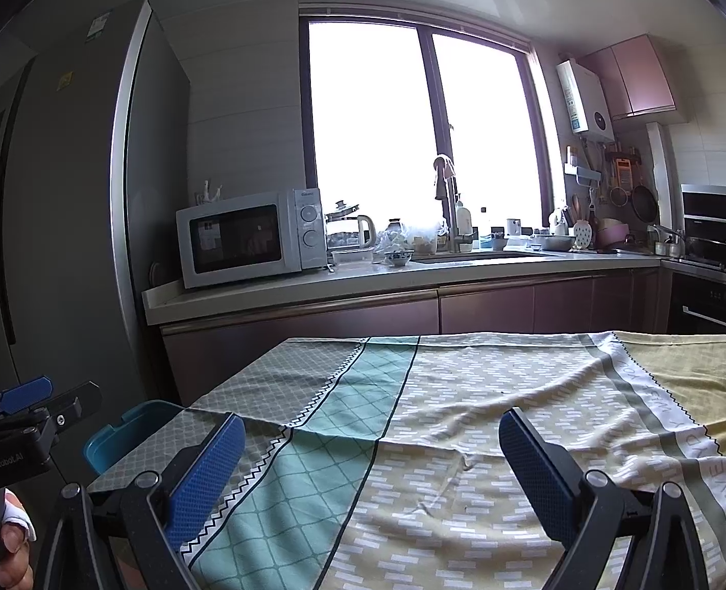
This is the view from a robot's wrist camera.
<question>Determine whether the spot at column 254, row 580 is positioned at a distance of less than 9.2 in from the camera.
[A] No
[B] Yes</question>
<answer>B</answer>
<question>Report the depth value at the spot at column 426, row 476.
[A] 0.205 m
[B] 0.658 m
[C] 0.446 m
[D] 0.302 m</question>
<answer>A</answer>
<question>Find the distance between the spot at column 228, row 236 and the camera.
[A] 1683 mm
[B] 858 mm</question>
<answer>B</answer>
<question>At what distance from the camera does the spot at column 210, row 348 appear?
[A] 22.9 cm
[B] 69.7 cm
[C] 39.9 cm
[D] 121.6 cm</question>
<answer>B</answer>
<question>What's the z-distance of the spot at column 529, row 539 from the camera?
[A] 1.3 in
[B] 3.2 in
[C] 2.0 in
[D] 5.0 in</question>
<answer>D</answer>
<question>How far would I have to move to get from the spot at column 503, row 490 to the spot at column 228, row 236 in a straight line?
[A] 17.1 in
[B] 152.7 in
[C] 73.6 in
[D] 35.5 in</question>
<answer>D</answer>
